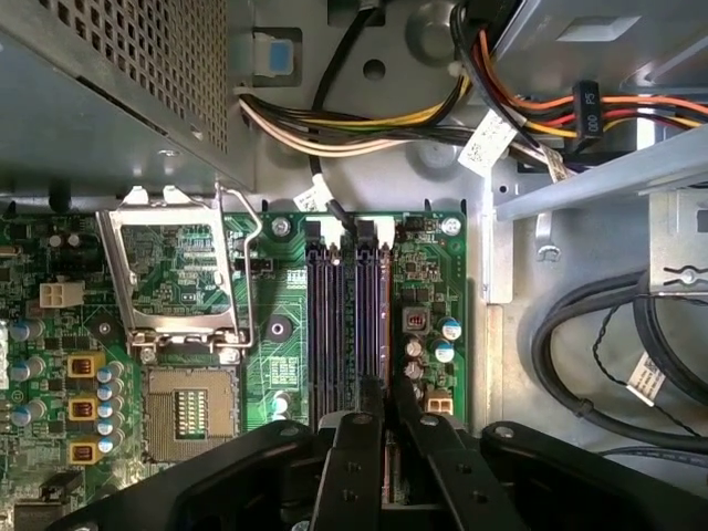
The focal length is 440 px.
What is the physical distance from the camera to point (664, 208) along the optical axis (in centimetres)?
14.3

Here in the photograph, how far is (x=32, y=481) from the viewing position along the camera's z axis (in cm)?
18.8

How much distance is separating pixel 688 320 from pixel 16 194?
0.304 metres

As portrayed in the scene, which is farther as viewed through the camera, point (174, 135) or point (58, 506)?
point (58, 506)

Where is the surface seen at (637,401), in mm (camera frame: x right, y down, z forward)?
(130, 60, 199)

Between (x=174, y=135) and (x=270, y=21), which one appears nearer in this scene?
(x=174, y=135)

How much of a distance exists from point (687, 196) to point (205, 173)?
0.524 ft

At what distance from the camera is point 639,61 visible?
14.7 cm

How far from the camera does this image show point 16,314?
0.186 m

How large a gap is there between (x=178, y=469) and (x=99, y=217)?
0.358 feet

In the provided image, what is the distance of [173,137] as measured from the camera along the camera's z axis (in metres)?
0.108

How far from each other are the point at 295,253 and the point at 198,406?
0.255 ft

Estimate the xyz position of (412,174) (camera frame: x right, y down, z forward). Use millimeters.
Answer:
(25, -43, 195)

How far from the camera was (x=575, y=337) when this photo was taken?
202 mm

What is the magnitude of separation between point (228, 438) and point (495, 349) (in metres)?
0.124

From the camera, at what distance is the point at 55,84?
7.2cm

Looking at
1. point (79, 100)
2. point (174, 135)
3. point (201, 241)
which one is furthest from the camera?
point (201, 241)

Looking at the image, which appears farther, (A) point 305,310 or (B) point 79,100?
(A) point 305,310

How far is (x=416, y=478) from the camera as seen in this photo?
0.338 feet

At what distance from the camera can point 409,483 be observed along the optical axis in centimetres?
11.1

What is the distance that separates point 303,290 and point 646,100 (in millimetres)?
153

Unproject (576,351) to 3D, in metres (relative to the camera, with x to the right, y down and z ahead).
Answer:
(0.103, 0.037, 0.202)

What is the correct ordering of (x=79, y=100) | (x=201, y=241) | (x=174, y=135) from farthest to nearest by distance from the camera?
(x=201, y=241) → (x=174, y=135) → (x=79, y=100)
